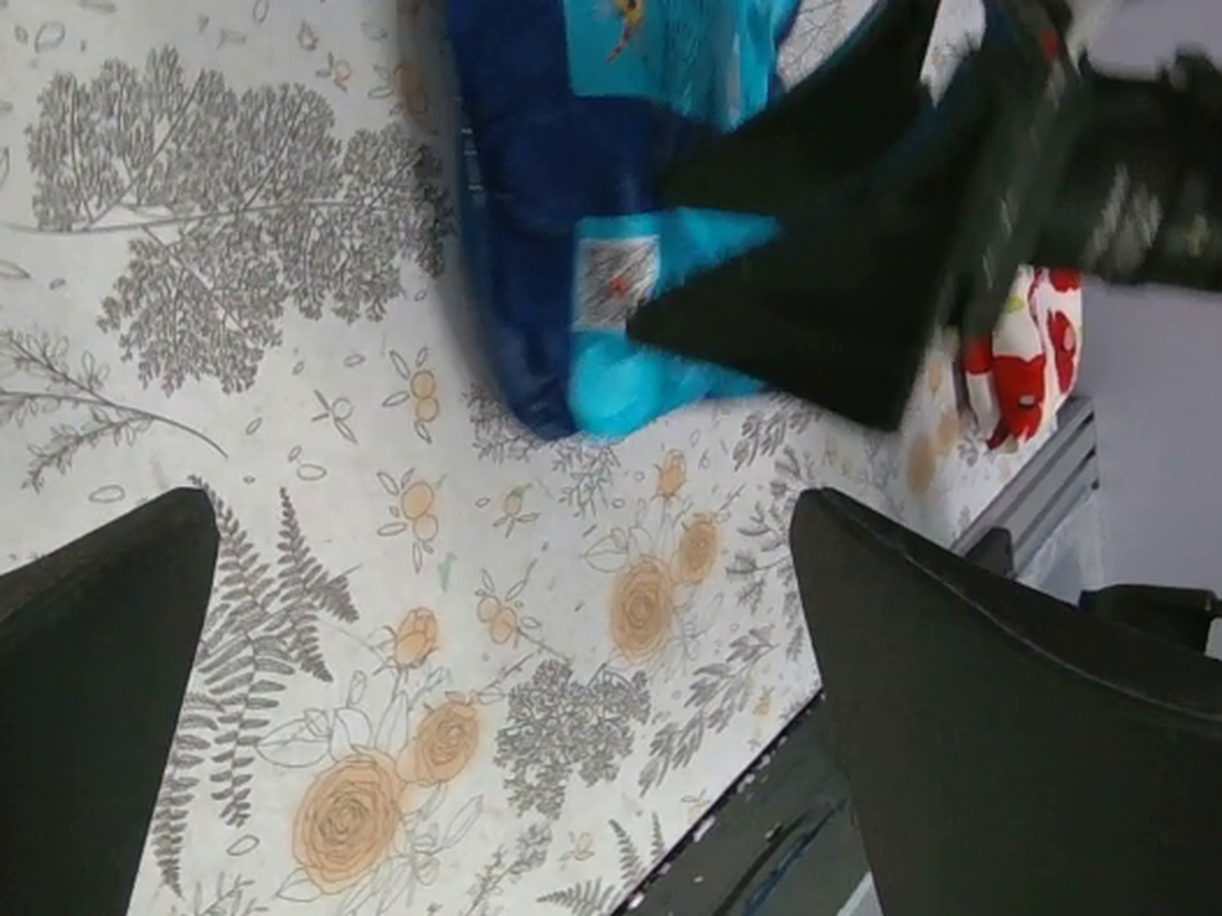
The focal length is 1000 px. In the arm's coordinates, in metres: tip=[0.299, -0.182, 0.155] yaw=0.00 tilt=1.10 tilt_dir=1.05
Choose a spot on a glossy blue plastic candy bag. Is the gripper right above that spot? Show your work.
Glossy blue plastic candy bag: pixel (622, 8)
Going straight down, the gripper lands at: (119, 452)
Error right in the picture ≈ 0.131 m
Error up in the picture ≈ 0.133 m
Picture right, in the arm's axes = (cos(yaw), sin(yaw)) = (cos(0.00), sin(0.00)) = (1.000, 0.000)
Picture up, in the arm's axes = (-sin(yaw), cos(yaw)) = (0.000, 1.000)
Move = error right × picture right + error up × picture up = 0.131 × (1.000, 0.000) + 0.133 × (0.000, 1.000) = (0.131, 0.133) m
Goal = tip + move = (0.299, -0.182) + (0.131, 0.133) = (0.430, -0.049) m
Distance to move = √(0.131² + 0.133²) = 0.187 m
Lined up (within 0.02 m)? 0.187 ≥ 0.02, so no
